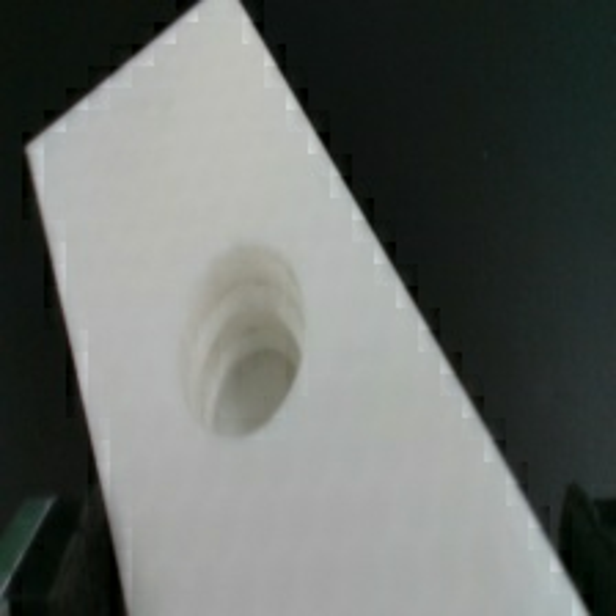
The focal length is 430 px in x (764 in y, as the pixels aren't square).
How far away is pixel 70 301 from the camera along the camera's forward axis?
0.076 meters

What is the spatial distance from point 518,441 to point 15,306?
14.3 centimetres

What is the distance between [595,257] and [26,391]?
158 millimetres

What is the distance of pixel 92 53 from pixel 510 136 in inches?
5.96

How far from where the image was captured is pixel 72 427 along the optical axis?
11.7cm

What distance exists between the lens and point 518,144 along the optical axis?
134 millimetres

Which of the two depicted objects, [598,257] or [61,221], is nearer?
[61,221]

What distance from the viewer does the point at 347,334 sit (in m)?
0.070

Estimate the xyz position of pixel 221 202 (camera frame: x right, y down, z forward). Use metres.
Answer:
(-0.017, -0.011, 0.081)

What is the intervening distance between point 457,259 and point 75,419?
10.8 centimetres

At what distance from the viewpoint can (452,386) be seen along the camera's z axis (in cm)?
6.7

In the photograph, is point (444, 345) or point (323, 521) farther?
point (444, 345)

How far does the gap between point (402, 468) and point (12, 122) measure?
16.2cm

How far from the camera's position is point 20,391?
4.79 inches

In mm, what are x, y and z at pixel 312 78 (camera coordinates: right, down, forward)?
(0, -44, 152)

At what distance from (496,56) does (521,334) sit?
6.2cm

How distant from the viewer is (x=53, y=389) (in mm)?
121

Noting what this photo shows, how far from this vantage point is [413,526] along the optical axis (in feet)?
0.211

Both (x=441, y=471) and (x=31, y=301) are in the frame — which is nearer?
(x=441, y=471)

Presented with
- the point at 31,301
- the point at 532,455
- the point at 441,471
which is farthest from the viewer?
the point at 31,301

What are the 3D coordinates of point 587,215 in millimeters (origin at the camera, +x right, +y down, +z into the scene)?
(78, -14, 123)

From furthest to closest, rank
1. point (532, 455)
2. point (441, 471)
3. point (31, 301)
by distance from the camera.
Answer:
point (31, 301)
point (532, 455)
point (441, 471)

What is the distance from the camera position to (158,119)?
0.087m
